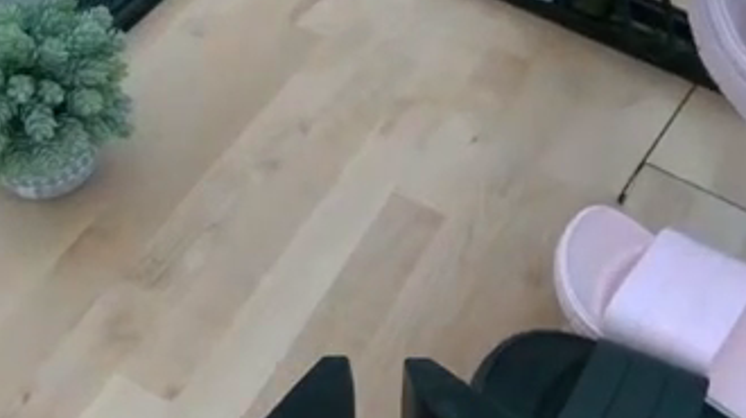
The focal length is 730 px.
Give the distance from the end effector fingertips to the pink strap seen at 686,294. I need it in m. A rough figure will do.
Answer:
0.43 metres
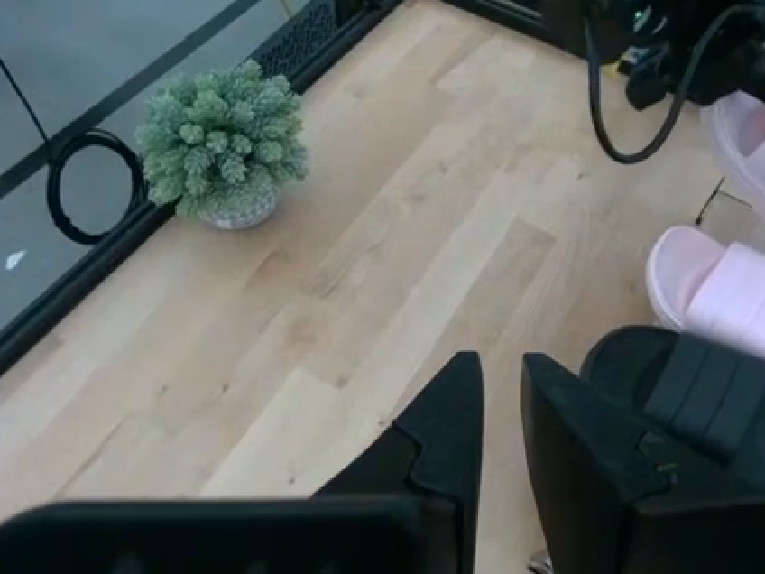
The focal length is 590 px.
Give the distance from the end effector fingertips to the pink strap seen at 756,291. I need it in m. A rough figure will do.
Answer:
0.43 metres
